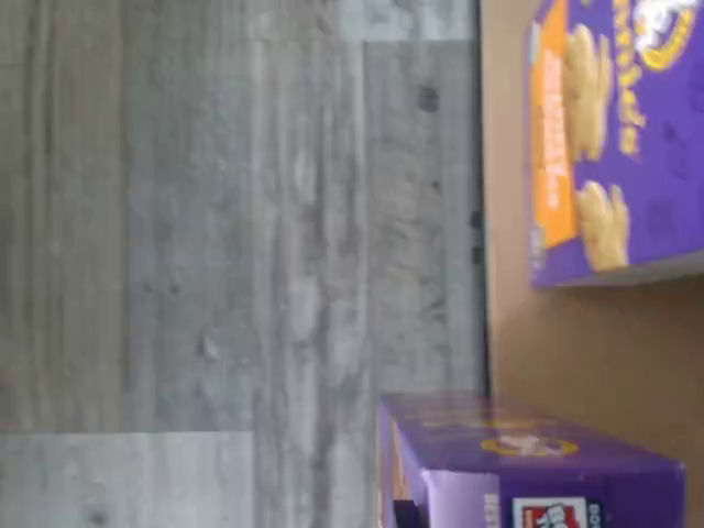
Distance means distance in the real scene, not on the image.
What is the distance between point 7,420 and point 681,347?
393mm

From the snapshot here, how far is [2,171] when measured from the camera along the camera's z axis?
42.3 cm

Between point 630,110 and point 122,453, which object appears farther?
point 122,453

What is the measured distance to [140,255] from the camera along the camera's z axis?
16.49 inches

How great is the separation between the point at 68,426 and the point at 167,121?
200 millimetres

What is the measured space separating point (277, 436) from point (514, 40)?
26.8cm

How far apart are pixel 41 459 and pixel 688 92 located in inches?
15.75

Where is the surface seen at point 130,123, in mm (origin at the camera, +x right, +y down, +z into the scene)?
(-147, -97, 425)

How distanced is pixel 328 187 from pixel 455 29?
13.2 centimetres

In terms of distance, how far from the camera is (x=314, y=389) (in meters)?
0.413

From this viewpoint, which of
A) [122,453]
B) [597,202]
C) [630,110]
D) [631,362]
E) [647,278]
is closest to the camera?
[630,110]

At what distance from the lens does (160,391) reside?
0.413m

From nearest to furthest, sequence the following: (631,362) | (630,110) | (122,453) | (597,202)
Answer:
1. (630,110)
2. (597,202)
3. (631,362)
4. (122,453)

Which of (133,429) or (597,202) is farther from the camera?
(133,429)

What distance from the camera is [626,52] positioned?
0.212 meters

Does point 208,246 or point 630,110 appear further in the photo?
point 208,246

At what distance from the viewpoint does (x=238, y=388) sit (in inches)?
16.25

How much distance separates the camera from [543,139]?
1.015 feet

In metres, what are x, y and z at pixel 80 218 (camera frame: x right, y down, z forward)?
(-0.177, -0.036, 0.421)

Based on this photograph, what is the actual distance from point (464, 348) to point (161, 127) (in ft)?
0.782

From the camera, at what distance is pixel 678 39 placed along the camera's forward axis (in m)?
0.179

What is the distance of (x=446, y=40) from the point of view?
43.1 cm

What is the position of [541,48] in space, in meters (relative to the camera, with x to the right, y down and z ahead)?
(0.085, -0.107, 0.315)
